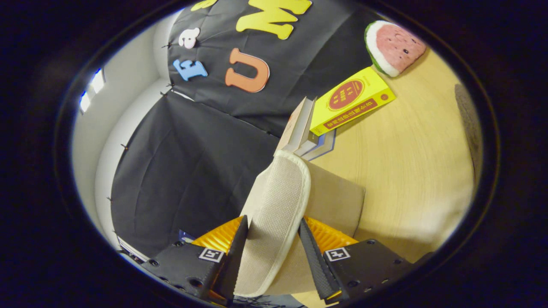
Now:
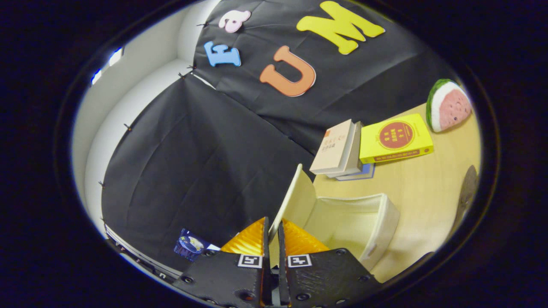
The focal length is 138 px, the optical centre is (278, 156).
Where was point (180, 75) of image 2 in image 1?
[162, 94]
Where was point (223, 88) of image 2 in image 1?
[200, 98]
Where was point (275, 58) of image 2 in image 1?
[231, 61]
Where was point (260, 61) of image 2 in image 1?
[221, 67]
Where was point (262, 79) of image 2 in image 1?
[227, 83]
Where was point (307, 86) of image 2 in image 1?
[265, 79]
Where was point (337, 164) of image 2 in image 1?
[287, 141]
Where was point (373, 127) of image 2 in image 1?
[325, 96]
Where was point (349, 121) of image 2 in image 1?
[304, 99]
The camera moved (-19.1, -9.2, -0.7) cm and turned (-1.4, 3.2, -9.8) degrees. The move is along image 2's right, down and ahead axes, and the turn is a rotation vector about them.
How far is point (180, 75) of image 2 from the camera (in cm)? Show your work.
In image 1: (162, 94)
Lens distortion: too large to triangulate
Depth by eye ~ 87.9 cm
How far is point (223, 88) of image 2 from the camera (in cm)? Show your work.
In image 1: (200, 98)
Lens distortion: too large to triangulate
Depth by eye ~ 98.1 cm
